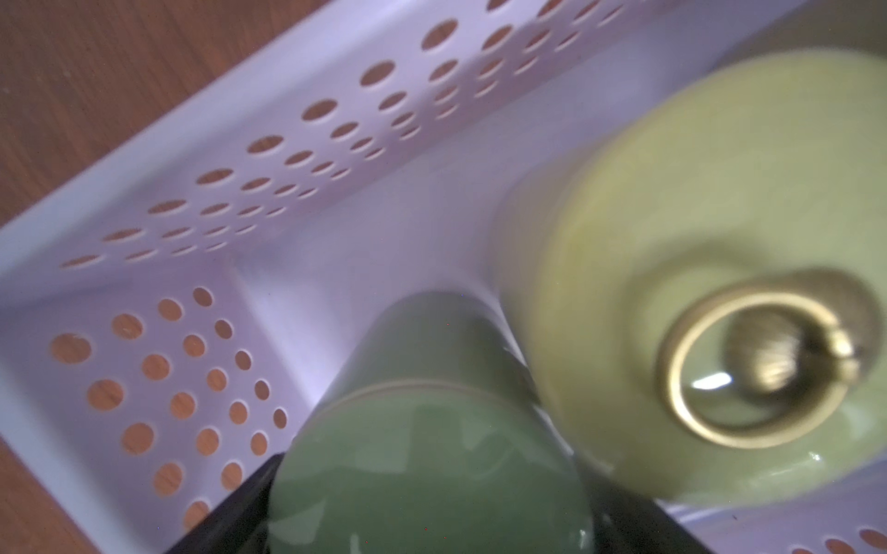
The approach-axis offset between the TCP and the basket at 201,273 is 6.3 centimetres.
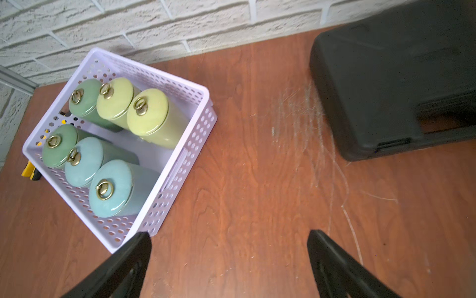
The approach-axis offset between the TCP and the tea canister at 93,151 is 17.9 centimetres.
